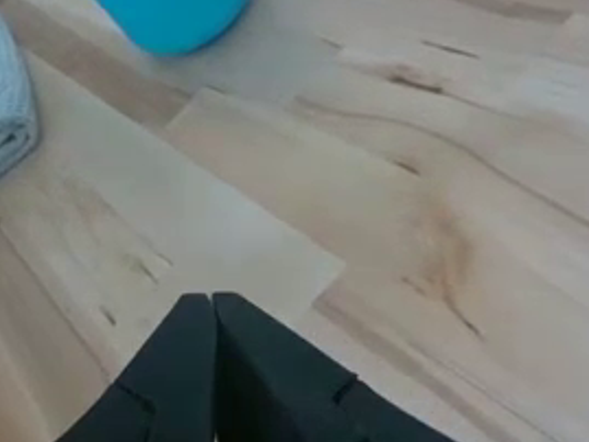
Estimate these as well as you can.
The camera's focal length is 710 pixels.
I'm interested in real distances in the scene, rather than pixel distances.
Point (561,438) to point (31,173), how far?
0.317 m
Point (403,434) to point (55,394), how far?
0.268 m
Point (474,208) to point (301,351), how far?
0.194 m
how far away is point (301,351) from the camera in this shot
0.086 m
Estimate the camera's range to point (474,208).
0.270 m
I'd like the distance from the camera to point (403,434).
0.068 m
